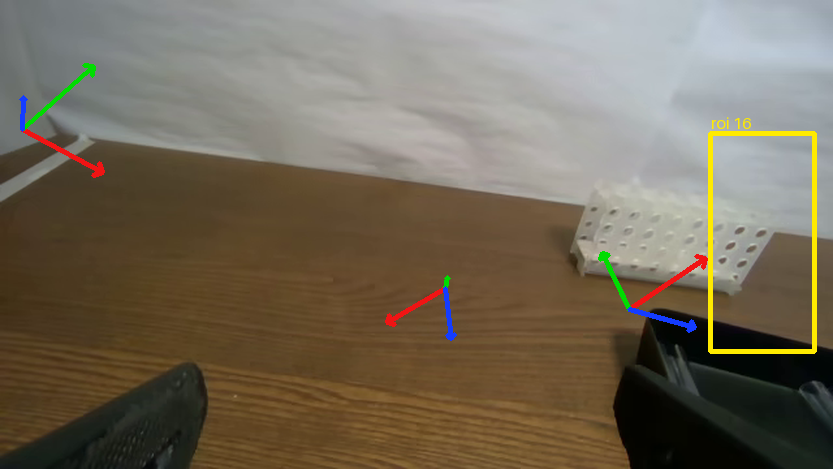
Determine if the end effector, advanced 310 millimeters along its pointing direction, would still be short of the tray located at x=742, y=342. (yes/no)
no
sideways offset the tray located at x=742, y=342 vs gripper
right: 264 millimeters
